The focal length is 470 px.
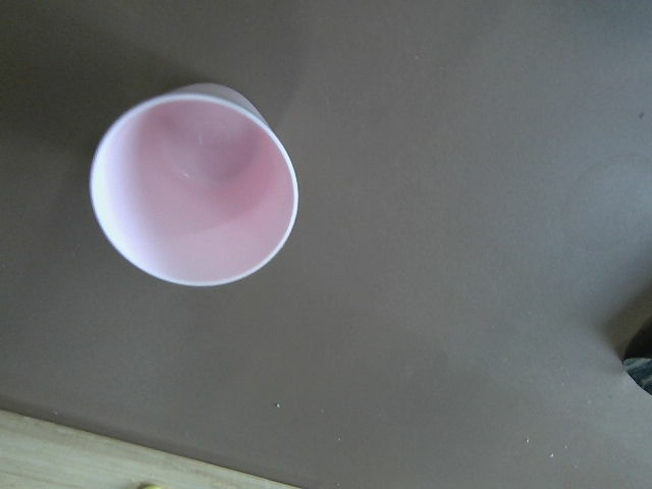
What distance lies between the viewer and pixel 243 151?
25.5cm

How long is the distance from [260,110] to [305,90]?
0.084ft

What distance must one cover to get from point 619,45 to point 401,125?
128 mm

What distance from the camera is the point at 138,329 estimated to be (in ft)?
0.984

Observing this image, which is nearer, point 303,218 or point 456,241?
point 303,218

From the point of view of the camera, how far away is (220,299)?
29.8cm

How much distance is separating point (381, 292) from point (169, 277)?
0.522 ft

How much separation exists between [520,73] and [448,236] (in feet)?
0.337

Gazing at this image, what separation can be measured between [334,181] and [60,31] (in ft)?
0.499

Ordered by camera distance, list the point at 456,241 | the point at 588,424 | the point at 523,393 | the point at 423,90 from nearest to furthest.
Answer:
the point at 423,90 → the point at 456,241 → the point at 523,393 → the point at 588,424

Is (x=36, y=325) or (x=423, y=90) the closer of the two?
(x=423, y=90)

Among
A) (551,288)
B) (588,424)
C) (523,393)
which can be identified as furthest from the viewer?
(588,424)

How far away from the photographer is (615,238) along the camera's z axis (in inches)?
12.68

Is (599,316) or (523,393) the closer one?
(599,316)

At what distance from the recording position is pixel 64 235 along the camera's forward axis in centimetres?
26.3

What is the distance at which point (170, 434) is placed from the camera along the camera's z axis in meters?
0.348

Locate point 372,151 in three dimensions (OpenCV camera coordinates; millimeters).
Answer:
(25, -52, 266)

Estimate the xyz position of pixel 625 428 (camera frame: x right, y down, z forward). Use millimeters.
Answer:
(272, 170, 428)

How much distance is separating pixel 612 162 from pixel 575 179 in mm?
25

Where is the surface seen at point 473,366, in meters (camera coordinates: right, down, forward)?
(0.112, 0.094, 0.360)

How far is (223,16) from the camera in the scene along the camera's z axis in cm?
22.4

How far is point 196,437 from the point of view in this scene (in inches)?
13.92

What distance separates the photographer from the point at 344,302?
314 millimetres
